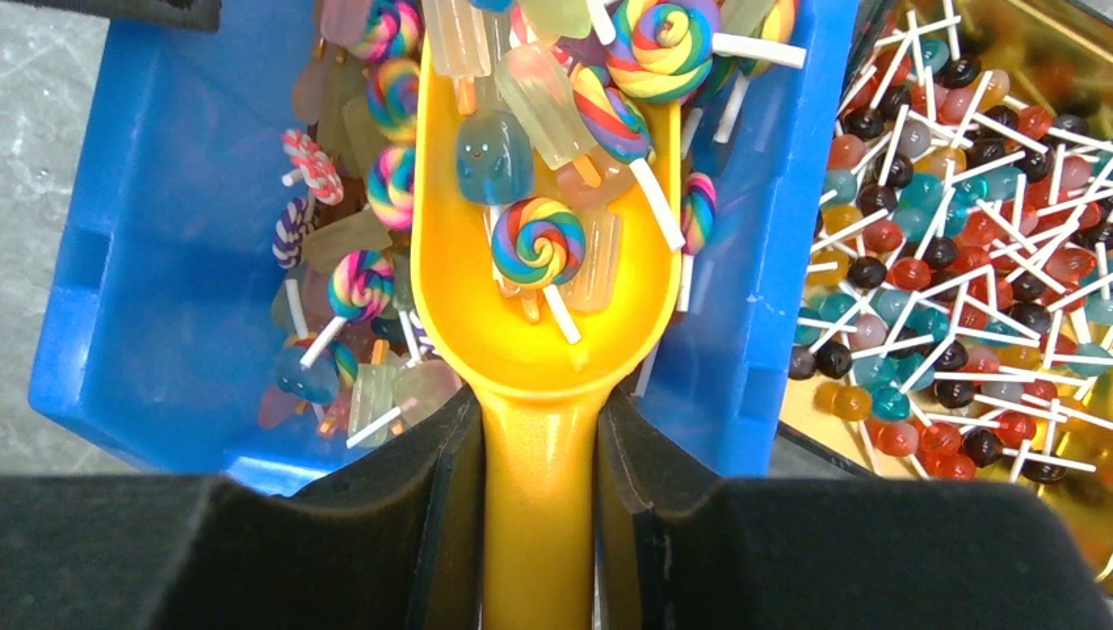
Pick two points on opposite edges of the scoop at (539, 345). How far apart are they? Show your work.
Physical span ≈ 4.5 cm
Endpoints: (436, 345), (652, 345)
Span in the image = 652 − 436 = 216 px
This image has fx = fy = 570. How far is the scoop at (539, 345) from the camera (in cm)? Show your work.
Distance = focal length × physical span / span in the image = 570 × 4.5 / 216 = 11.9 cm
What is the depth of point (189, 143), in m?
0.129
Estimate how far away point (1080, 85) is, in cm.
21.8
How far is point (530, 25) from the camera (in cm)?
12.5
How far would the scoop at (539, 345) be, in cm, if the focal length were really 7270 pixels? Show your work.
Distance = focal length × physical span / span in the image = 7270 × 4.5 / 216 = 151.5 cm
